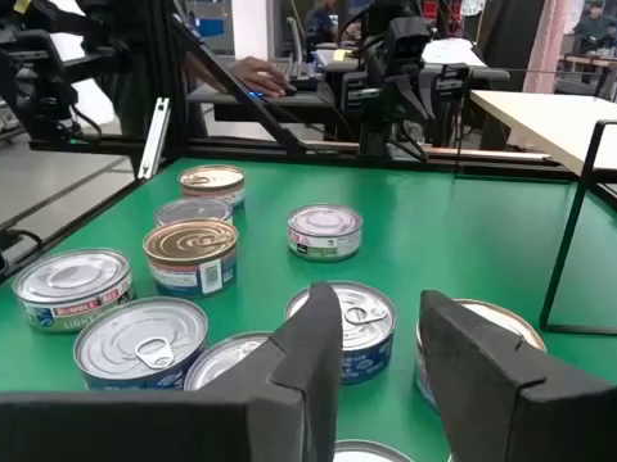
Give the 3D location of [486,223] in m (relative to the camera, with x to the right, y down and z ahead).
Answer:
(0.250, -0.010, 0.564)

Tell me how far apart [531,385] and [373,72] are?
1.885 feet

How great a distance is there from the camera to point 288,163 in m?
0.787

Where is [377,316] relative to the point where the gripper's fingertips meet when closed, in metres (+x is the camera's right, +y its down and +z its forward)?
(0.034, 0.047, 0.214)

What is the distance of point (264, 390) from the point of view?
0.058m

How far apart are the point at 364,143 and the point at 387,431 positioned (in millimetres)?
557

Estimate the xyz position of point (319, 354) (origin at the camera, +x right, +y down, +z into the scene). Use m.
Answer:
(0.002, 0.021, 0.070)

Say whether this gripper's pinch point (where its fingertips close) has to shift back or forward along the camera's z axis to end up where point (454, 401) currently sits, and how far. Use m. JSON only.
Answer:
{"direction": "back", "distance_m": 0.028}

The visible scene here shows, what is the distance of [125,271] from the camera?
1.252ft

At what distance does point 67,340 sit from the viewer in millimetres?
360

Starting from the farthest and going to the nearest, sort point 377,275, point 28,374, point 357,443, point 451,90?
point 451,90, point 377,275, point 28,374, point 357,443

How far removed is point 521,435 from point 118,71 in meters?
0.796

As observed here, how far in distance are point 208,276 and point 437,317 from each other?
0.335 meters

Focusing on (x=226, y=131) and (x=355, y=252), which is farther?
(x=226, y=131)

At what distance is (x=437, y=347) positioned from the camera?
0.288ft

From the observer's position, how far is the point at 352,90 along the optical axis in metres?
0.576

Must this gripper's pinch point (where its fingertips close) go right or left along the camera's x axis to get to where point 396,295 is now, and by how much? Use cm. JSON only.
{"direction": "right", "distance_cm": 7.0}

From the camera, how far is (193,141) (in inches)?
32.15

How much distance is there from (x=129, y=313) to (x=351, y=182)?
0.452 meters

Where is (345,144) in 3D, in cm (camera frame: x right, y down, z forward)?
(7.1, -16.4, 78.6)

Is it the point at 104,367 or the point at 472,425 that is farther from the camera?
the point at 104,367

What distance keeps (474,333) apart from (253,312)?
33.3cm

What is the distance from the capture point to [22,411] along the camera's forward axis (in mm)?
37

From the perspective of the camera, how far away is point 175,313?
329 millimetres

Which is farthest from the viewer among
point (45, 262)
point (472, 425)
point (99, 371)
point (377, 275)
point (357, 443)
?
point (377, 275)

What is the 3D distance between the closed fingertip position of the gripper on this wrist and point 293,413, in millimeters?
63

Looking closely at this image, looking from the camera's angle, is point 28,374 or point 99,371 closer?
point 99,371
